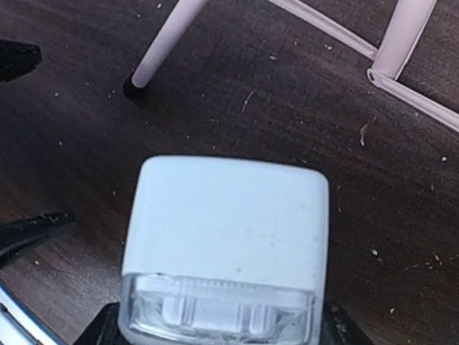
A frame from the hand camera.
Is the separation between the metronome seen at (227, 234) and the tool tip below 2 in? Yep
